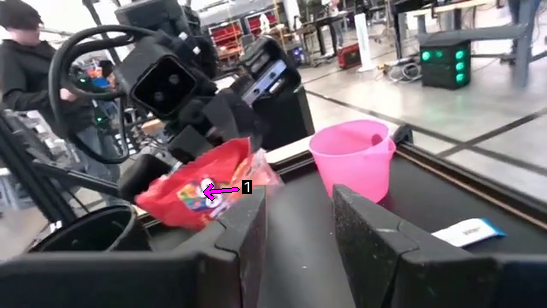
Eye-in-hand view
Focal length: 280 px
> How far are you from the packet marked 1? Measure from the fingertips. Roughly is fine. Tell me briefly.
It measures 60 millimeters.
